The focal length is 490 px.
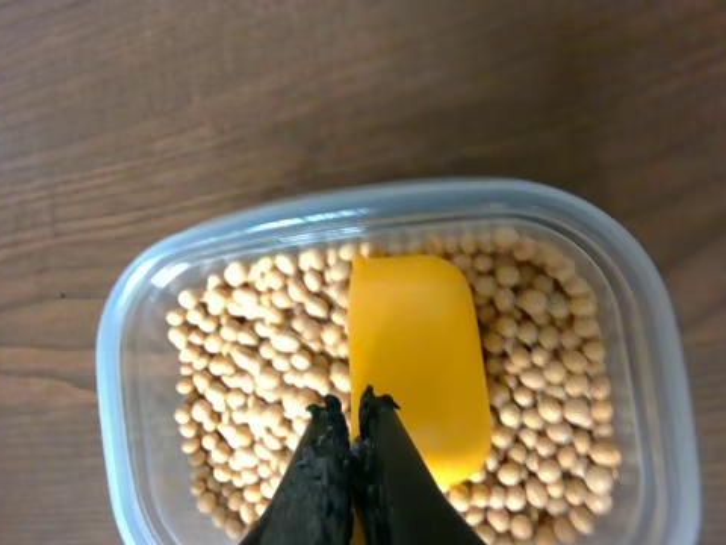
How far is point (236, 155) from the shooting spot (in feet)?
0.72

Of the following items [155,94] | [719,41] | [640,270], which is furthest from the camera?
[155,94]

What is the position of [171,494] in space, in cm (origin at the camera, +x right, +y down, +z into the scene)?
(-6.2, 7.2, 15.6)

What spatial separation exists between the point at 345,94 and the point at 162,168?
9.3 centimetres

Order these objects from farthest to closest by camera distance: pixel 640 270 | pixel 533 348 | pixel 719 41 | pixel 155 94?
pixel 155 94 > pixel 719 41 > pixel 533 348 > pixel 640 270

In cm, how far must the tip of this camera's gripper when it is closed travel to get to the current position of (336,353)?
5.6

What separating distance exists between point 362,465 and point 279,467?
0.09 metres

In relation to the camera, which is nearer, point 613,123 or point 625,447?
point 625,447

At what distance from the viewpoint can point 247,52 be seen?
218 mm

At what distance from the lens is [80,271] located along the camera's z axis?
235 millimetres

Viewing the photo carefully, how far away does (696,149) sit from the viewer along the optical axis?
0.18 m

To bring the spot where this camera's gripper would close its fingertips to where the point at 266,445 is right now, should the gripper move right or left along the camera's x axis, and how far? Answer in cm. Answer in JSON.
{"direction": "left", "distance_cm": 2.6}

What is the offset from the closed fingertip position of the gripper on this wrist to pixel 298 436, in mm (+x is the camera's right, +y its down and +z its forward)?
(-15, 16, 56)

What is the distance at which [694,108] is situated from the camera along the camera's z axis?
183mm

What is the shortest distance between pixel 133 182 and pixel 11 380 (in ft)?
0.40

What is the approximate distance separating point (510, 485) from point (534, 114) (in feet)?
0.44

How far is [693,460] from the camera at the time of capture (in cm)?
11.8

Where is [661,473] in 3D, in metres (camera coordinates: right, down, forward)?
(0.071, 0.048, 0.120)

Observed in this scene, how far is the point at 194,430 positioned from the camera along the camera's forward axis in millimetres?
166

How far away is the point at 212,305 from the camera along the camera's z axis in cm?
15.8

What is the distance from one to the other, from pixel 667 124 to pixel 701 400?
101mm

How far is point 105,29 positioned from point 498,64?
188 mm

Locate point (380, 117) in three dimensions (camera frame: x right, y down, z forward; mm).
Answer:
(7, -65, 206)

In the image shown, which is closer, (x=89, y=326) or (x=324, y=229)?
(x=324, y=229)

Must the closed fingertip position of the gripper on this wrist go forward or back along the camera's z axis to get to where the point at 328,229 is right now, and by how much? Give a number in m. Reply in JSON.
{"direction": "forward", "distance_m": 0.045}

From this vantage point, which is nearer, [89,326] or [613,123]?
[613,123]

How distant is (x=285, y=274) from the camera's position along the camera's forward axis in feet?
0.50
